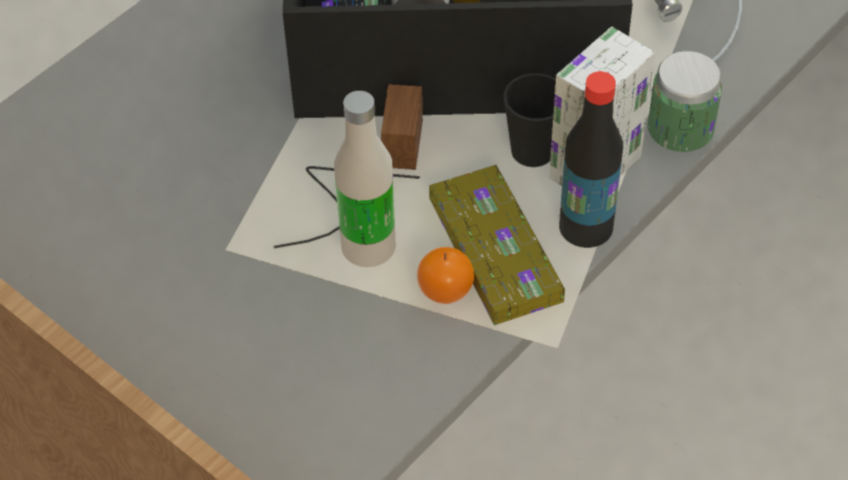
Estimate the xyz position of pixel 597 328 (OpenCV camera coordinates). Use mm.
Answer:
(303, 155, 2874)

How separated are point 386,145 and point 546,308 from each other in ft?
0.866

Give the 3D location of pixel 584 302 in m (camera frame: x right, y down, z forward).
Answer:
(0.284, 0.111, 2.908)

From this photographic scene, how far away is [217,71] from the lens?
6.451 feet

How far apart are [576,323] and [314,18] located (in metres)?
1.220

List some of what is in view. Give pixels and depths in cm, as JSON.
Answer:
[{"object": "bottle", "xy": [364, 187], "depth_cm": 167.5}, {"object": "jar", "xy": [685, 101], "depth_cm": 180.9}]

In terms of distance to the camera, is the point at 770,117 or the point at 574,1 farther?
the point at 770,117

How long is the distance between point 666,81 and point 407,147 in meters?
0.296

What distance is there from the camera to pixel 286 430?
1.659 meters

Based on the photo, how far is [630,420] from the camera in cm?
275.8

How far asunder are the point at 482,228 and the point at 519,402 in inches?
41.24

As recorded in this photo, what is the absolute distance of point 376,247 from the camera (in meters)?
1.758

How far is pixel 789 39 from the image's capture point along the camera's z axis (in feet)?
6.513

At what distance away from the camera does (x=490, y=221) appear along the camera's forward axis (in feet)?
5.860

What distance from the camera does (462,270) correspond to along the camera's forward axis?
171.6 centimetres

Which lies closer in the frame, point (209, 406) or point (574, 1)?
point (209, 406)

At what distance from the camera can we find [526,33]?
5.951 ft

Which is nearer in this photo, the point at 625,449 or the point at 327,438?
the point at 327,438
